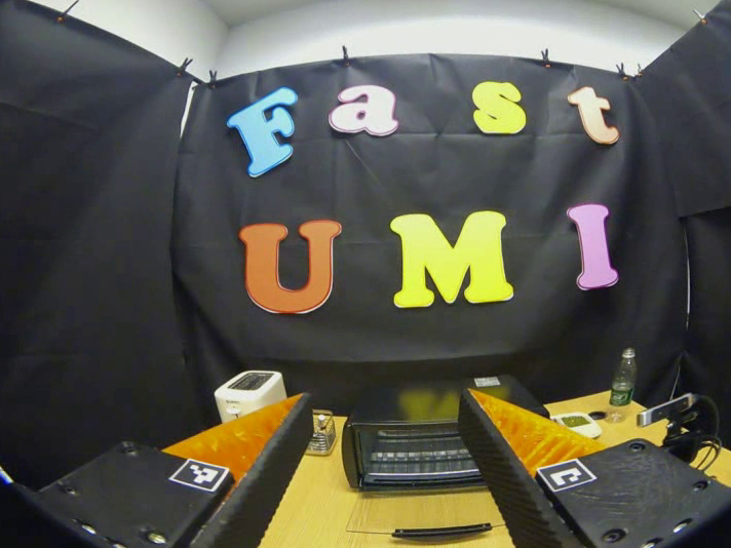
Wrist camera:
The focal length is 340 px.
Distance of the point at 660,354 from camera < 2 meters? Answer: Yes
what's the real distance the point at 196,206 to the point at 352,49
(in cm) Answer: Roughly 94.6 centimeters
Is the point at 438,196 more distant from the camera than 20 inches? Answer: Yes
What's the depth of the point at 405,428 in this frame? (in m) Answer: Roughly 0.435 meters
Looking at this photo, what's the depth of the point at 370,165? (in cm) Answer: Roughly 92.2 centimeters
